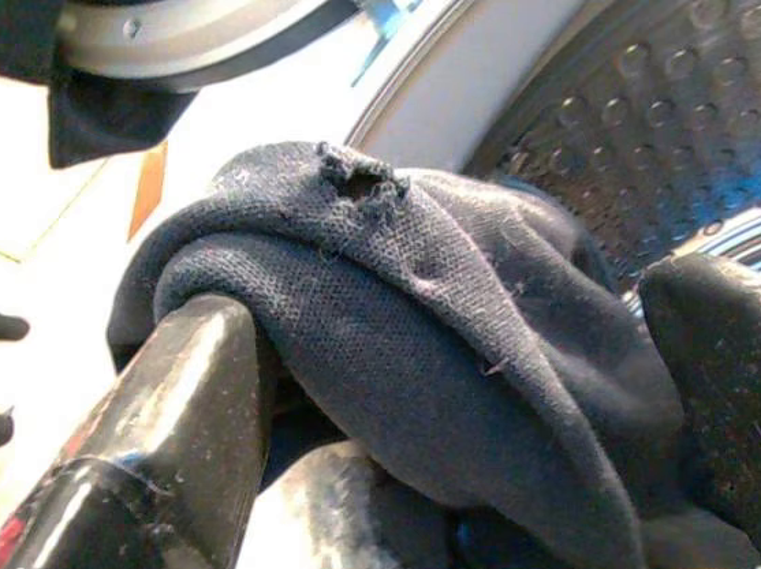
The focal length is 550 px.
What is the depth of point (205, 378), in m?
0.065
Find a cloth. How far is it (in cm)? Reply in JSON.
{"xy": [422, 299], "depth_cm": 8.1}
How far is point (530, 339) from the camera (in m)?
0.086
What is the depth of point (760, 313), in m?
0.069
